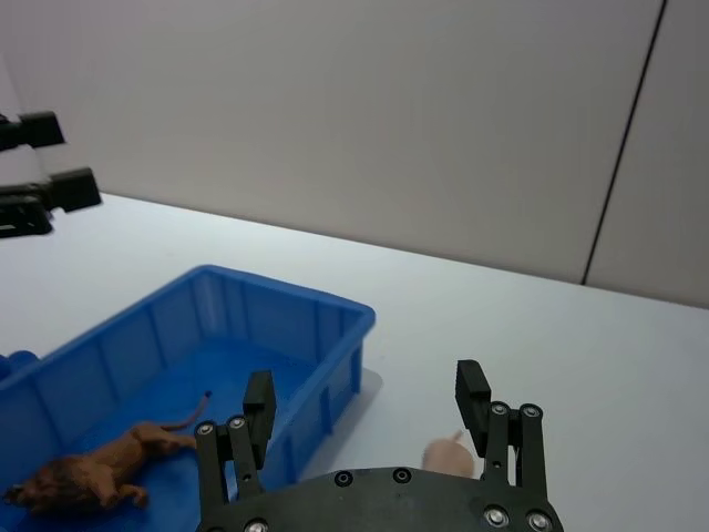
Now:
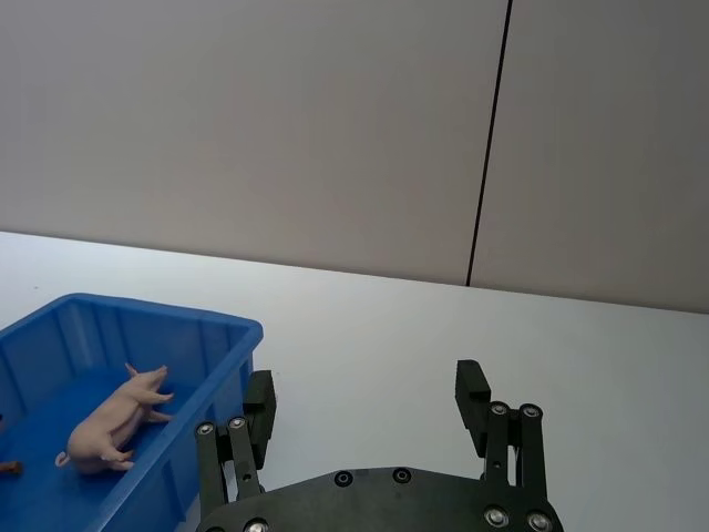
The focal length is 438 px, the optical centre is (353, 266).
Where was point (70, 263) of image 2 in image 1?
[197, 232]
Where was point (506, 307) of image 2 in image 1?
[629, 313]
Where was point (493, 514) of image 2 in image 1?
on the gripper
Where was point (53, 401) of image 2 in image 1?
[186, 359]
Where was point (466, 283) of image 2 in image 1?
[582, 281]
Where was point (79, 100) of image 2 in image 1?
[212, 82]
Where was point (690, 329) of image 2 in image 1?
out of view
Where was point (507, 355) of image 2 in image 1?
[628, 367]
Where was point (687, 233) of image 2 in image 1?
out of view
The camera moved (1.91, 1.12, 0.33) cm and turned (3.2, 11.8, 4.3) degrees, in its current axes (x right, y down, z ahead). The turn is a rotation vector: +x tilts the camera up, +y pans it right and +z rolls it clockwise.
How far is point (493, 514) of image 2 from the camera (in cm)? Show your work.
In image 1: it moves with the camera, so can't triangulate
Depth by eye ~ 9.4 cm
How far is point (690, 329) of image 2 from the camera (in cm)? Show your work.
In image 1: out of view, so can't triangulate
Depth by eye ~ 45.9 cm
